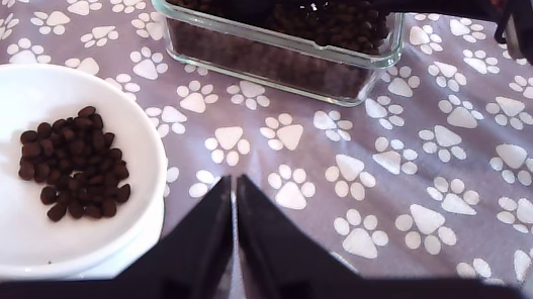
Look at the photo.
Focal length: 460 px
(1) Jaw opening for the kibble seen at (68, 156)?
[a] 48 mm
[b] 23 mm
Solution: [a]
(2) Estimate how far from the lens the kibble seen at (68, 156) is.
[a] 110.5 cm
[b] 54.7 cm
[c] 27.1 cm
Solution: [c]
